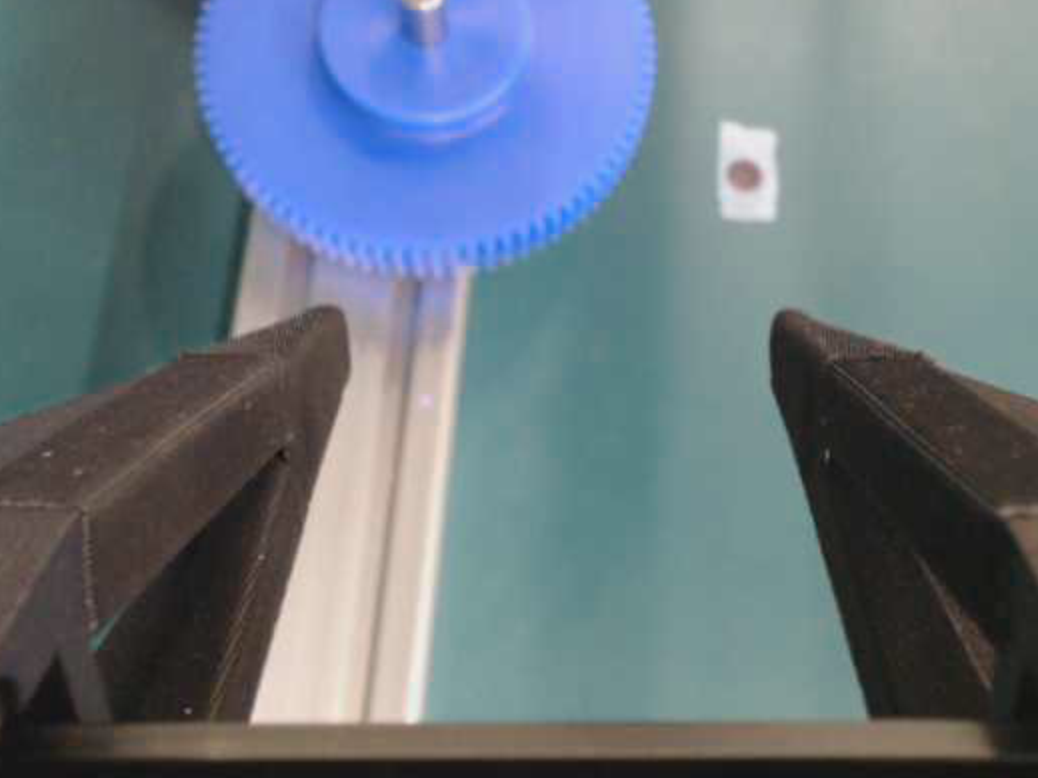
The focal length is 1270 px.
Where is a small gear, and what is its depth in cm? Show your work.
Location: (429, 49)
Edges: (197, 70), (655, 70)
Size in pixels = 655 - 197 = 458 px
Real size ≈ 12.1 cm
Distance from the camera = focal length * real size / size in pixels = 1270 * 12.1 / 458 = 33.6 cm
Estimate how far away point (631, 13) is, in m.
0.347
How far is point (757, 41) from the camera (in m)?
0.410
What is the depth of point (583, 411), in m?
0.359
